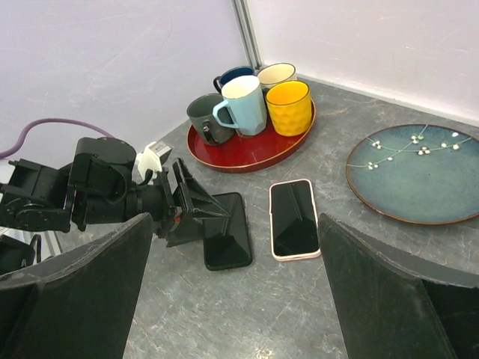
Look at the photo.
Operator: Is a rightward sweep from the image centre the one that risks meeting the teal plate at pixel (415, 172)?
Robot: yes
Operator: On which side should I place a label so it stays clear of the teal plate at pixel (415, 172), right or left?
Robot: left
